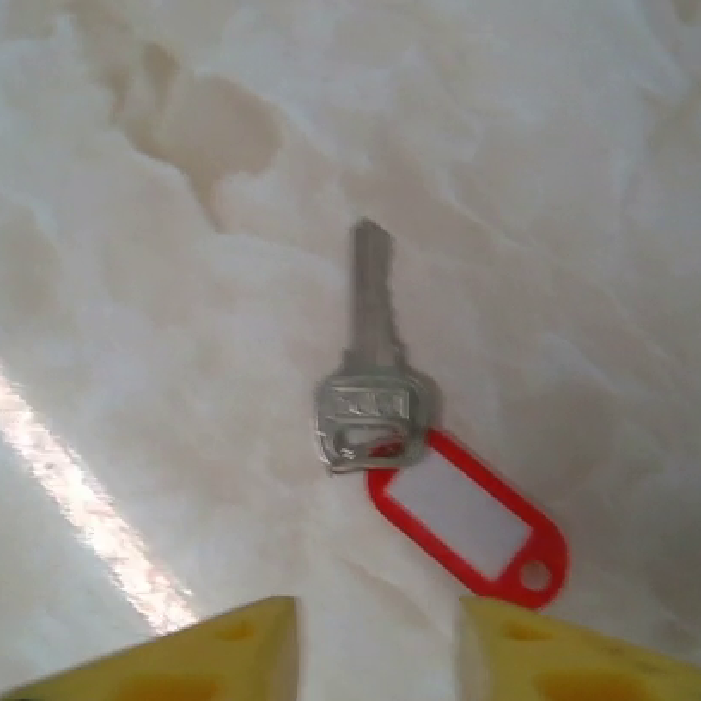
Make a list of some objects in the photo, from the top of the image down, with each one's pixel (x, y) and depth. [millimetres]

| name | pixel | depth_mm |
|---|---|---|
| silver metal key | [375, 411] | 148 |
| red key tag | [469, 519] | 146 |

